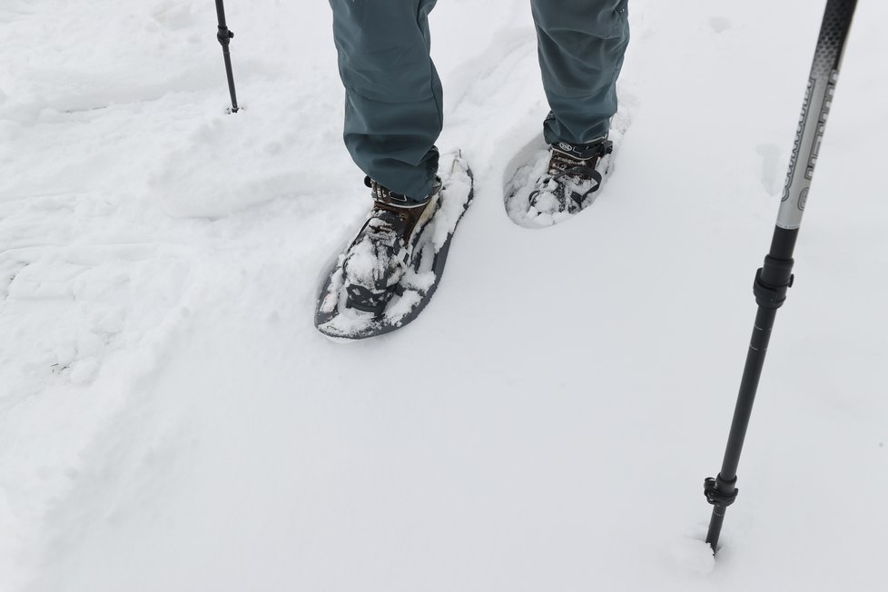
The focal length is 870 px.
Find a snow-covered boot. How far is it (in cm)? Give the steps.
Location: (384, 246)
Endpoints: (355, 308), (437, 179)
Size in the image = √((437 - 355)² + (308 - 179)²) = 153 px
Real size ≈ 24.3 cm
Depth = focal length × real size / size in the image = 870 × 24.3 / 153 = 138.2 cm
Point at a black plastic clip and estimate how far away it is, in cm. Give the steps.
Location: (773, 282)
Endpoints: (764, 307), (781, 259)
Size in the image = √((781 - 764)² + (307 - 259)²) = 51 px
Real size ≈ 5.1 cm
Depth = focal length × real size / size in the image = 870 × 5.1 / 51 = 87.0 cm
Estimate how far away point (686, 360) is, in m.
1.242
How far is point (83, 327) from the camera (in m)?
1.437
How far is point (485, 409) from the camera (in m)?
1.246
